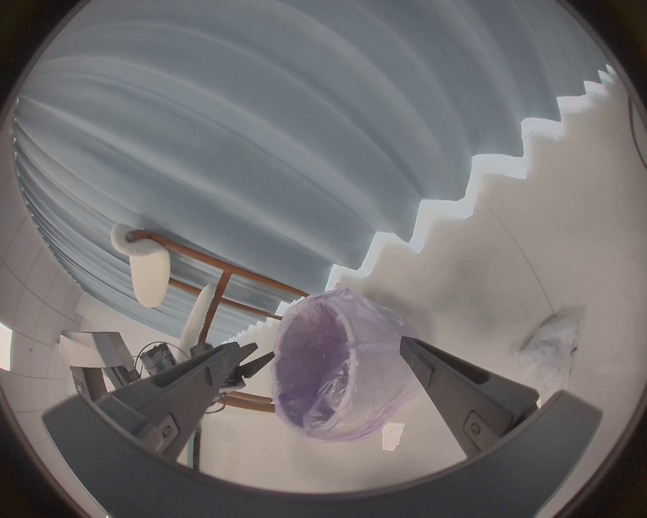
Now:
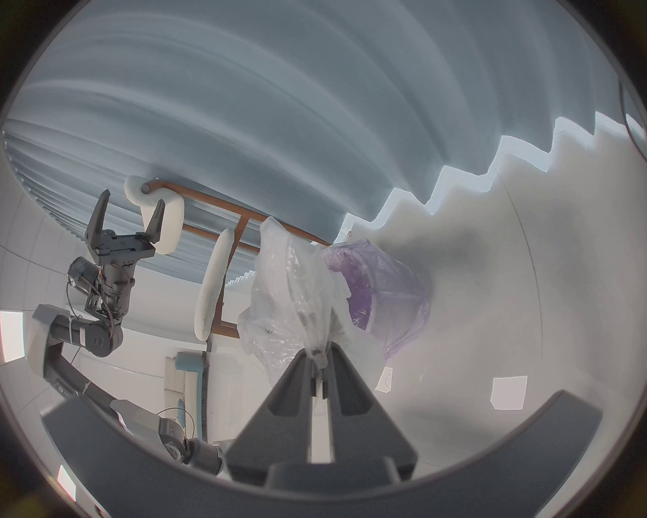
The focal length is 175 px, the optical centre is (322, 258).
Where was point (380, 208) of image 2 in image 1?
[365, 255]
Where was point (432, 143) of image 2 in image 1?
[405, 179]
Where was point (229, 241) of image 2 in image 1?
[209, 297]
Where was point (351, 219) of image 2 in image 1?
[338, 270]
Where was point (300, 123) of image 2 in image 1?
[274, 176]
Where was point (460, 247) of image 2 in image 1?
[454, 281]
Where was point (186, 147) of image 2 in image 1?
[171, 201]
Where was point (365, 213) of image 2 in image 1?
[349, 262]
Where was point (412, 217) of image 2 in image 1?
[399, 259]
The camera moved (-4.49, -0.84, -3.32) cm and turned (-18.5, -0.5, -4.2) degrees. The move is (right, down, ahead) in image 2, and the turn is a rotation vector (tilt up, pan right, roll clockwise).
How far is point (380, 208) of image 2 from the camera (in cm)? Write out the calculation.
Match in image 1: (365, 255)
Lens distortion: small
With the camera's turn undone = (365, 255) rotated by (18.5, 0.5, 4.2) degrees = (371, 200)
Shift in x = 371 − 380 = -9 px, too small to triangulate
Depth ≈ 57.5 cm
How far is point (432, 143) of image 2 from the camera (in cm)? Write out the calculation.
Match in image 1: (405, 179)
Lens distortion: too large to triangulate
Depth ≈ 33.9 cm
